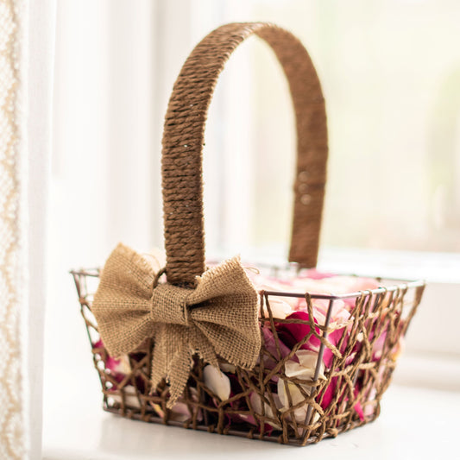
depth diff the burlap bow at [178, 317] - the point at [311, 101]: -0.193 meters.
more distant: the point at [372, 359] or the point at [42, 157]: The point at [372, 359].
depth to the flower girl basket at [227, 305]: 0.527 meters.
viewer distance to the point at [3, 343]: 0.486 meters.
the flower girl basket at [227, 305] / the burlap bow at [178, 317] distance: 0.031 meters.
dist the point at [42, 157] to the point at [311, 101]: 0.292 meters.
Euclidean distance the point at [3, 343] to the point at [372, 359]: 0.244 meters.
